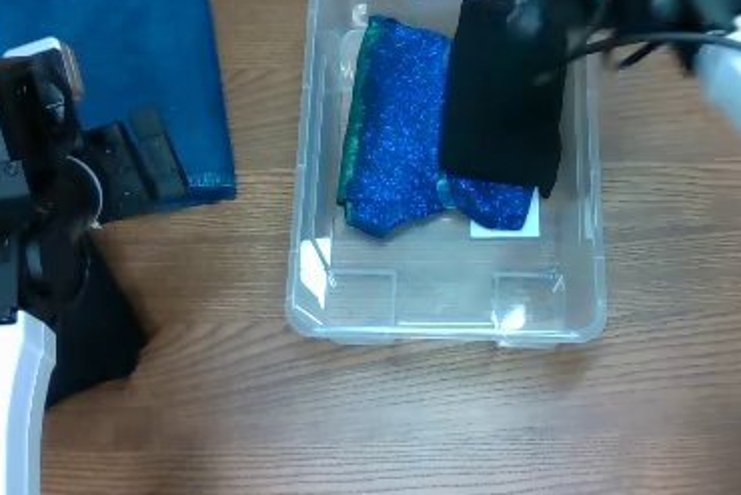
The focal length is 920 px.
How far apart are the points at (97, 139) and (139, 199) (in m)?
0.050
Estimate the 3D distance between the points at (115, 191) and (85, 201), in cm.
5.2
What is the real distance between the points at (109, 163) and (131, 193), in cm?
2.6
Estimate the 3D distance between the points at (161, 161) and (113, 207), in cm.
4.6
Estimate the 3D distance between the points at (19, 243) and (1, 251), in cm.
0.9
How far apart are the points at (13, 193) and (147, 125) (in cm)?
15.5
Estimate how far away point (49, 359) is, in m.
0.480
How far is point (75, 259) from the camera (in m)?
0.523
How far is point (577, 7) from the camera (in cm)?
68.9
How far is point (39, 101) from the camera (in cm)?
53.8
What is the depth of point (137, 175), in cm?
63.7
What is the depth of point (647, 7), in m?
0.531
